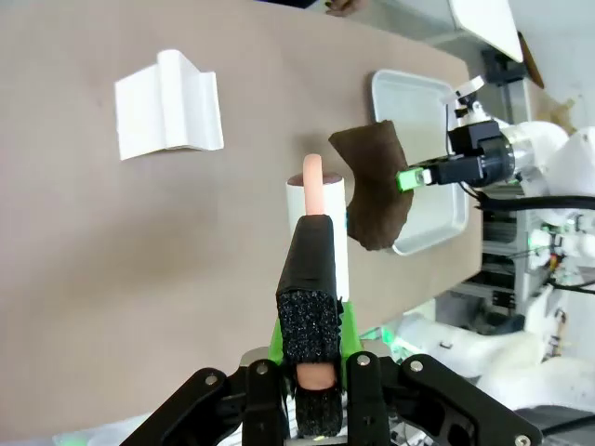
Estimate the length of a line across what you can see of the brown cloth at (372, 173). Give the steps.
Real span ~ 15.3 cm
Edge pixels: (363, 127), (387, 247)
Span in the image = sqrt((387 - 363)**2 + (247 - 127)**2) = 122 px
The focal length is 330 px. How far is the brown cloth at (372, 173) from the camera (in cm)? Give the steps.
Distance from the camera = focal length * real span / span in the image = 330 * 15.3 / 122 = 41.4 cm
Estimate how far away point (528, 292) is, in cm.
179.9
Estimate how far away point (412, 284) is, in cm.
72.1
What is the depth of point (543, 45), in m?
2.493
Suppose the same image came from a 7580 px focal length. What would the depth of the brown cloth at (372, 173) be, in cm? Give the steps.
Distance from the camera = focal length * real span / span in the image = 7580 * 15.3 / 122 = 950.6 cm
